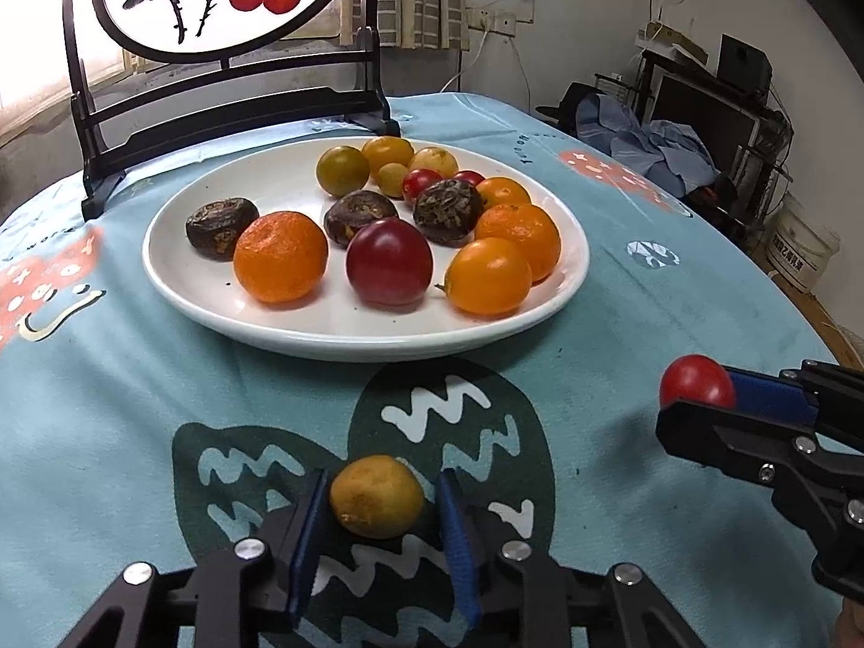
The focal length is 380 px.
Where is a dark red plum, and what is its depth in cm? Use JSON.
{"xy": [389, 261], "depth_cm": 15.3}
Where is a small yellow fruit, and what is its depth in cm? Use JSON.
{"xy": [375, 498], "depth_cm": 10.5}
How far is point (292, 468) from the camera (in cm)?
13.2
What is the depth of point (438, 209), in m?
0.199
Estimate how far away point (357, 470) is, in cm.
11.1
